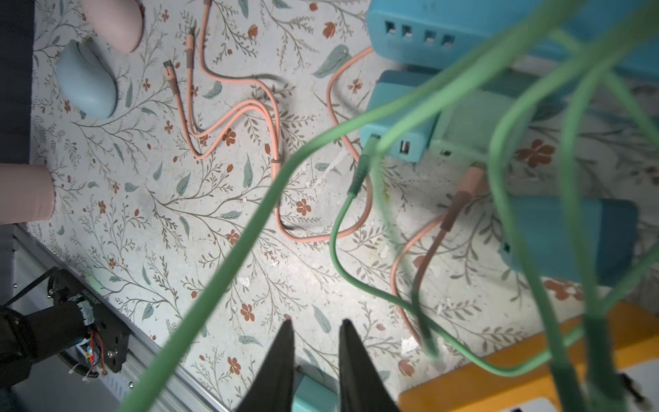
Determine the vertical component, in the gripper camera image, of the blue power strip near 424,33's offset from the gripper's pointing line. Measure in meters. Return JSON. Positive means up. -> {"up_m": 0.108}
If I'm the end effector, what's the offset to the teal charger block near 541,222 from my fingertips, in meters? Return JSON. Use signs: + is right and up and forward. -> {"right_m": 0.115, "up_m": 0.025, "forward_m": 0.042}
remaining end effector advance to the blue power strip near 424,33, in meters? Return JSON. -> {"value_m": 0.083}
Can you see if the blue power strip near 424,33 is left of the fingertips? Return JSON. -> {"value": false}
